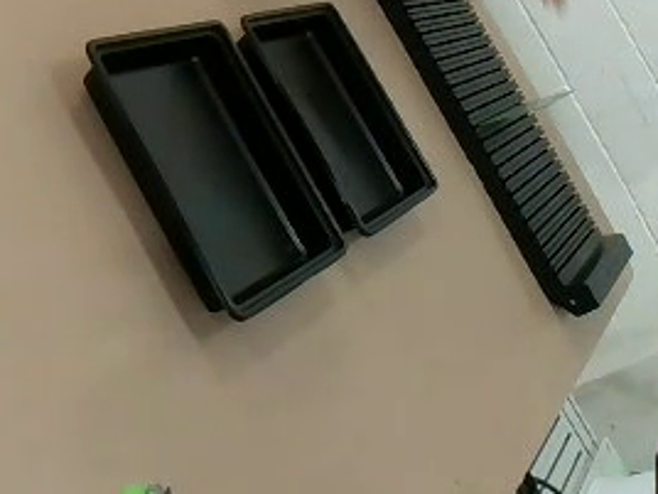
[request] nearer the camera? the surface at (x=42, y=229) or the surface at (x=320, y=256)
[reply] surface at (x=42, y=229)
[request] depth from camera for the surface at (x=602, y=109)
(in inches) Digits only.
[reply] 79.6
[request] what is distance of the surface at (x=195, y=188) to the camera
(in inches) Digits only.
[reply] 22.7
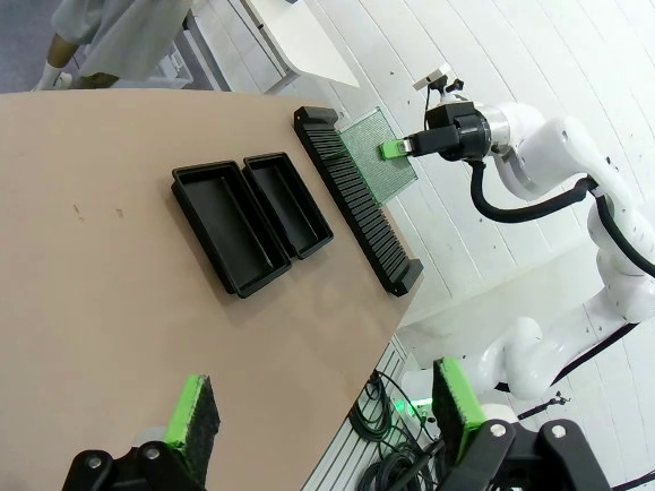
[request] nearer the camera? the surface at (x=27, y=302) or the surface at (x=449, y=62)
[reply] surface at (x=27, y=302)
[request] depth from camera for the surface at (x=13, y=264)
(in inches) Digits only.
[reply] 12.0
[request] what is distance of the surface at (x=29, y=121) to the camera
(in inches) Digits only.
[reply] 14.5
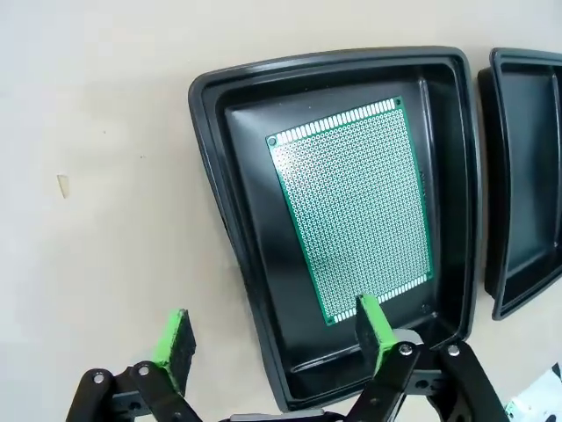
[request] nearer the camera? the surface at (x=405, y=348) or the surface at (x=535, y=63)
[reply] surface at (x=405, y=348)
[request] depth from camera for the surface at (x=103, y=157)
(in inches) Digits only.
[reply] 5.5
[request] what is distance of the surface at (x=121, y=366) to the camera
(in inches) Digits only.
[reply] 6.7
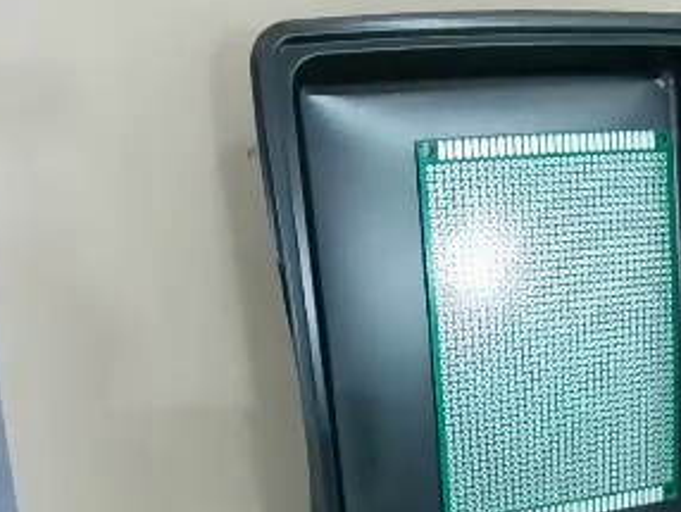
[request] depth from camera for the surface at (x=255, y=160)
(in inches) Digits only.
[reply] 9.2
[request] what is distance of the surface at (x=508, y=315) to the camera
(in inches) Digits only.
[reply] 9.8
